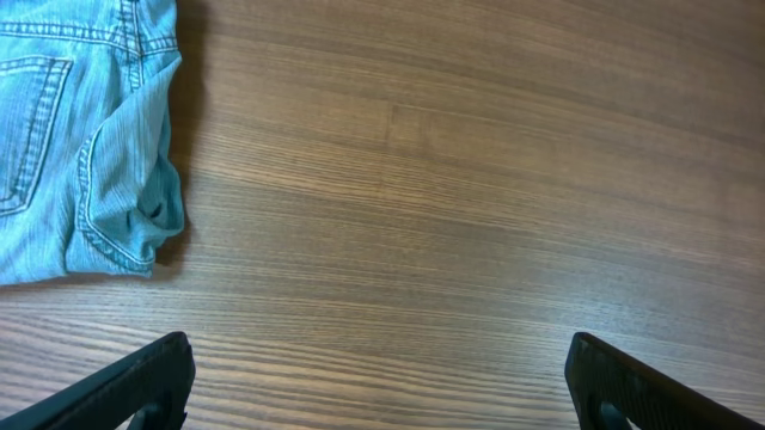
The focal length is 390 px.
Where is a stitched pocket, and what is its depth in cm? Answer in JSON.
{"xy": [32, 75], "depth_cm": 25.0}
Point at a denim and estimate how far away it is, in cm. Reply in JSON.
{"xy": [91, 208], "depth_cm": 23.0}
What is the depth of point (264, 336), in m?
0.28
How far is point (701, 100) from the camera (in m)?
0.45
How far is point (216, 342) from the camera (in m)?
0.28
